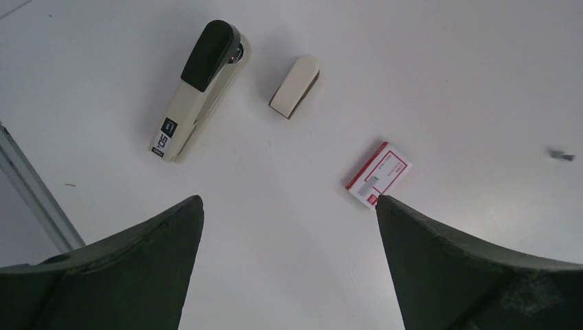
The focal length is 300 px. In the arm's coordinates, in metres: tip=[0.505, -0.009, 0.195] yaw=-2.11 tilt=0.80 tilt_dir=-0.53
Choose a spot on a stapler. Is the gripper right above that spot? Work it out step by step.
Stapler: at (219, 55)
Going straight down, the gripper lands at: (293, 169)
Gap right in the image ~ -0.064 m
Gap up in the image ~ 0.107 m
Image right, in the arm's axes = (cos(yaw), sin(yaw)) = (cos(-2.11), sin(-2.11)) = (-0.513, -0.858)
Image up, in the arm's axes = (-sin(yaw), cos(yaw)) = (0.858, -0.513)
Move = gap right * image right + gap up * image up = -0.064 * (-0.513, -0.858) + 0.107 * (0.858, -0.513) = (0.125, 0.000) m
Target = tip + move = (0.505, -0.009) + (0.125, 0.000) = (0.630, -0.009) m
Length of the move = sqrt(0.125**2 + 0.000**2) = 0.125 m
Lined up (within 0.02 m)? 0.125 >= 0.02, so no
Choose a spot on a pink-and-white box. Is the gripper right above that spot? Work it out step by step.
Pink-and-white box: at (385, 168)
Going straight down, the gripper lands at: (293, 169)
Gap right in the image ~ 0.099 m
Gap up in the image ~ 0.001 m
Image right, in the arm's axes = (cos(yaw), sin(yaw)) = (cos(-2.11), sin(-2.11)) = (-0.513, -0.858)
Image up, in the arm's axes = (-sin(yaw), cos(yaw)) = (0.858, -0.513)
Move = gap right * image right + gap up * image up = 0.099 * (-0.513, -0.858) + 0.001 * (0.858, -0.513) = (-0.050, -0.085) m
Target = tip + move = (0.505, -0.009) + (-0.050, -0.085) = (0.455, -0.094) m
Length of the move = sqrt((-0.050)**2 + (-0.085)**2) = 0.099 m
Lined up (within 0.02 m)? 0.099 >= 0.02, so no
